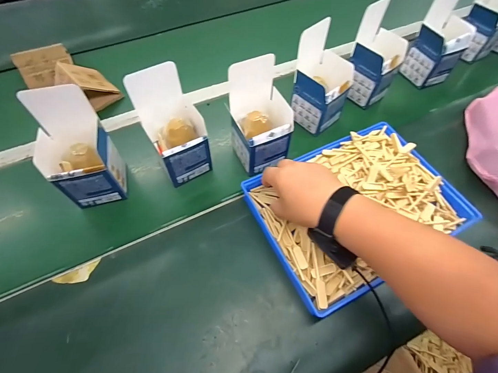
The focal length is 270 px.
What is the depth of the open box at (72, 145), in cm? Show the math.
Edges: (59, 85), (89, 207)
Actual span ~ 19.9 cm
Span in the image = sqrt((89 - 59)**2 + (207 - 85)**2) = 126 px
Distance from the camera = focal length * actual span / span in the image = 270 * 19.9 / 126 = 42.6 cm
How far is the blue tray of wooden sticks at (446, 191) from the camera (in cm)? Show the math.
Edges: (279, 261), (435, 168)
Actual span ~ 29.8 cm
Span in the image = sqrt((435 - 279)**2 + (261 - 168)**2) = 182 px
Distance from the camera = focal length * actual span / span in the image = 270 * 29.8 / 182 = 44.2 cm
